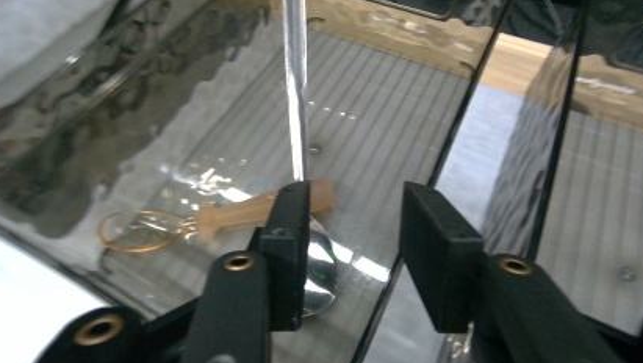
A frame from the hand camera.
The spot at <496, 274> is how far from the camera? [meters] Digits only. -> 0.065
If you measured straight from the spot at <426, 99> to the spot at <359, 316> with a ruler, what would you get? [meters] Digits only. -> 0.158
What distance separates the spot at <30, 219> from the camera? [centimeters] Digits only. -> 18.2
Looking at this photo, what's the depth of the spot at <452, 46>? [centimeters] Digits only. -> 25.4
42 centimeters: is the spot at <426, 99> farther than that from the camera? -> no
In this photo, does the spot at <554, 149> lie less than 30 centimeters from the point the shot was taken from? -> yes
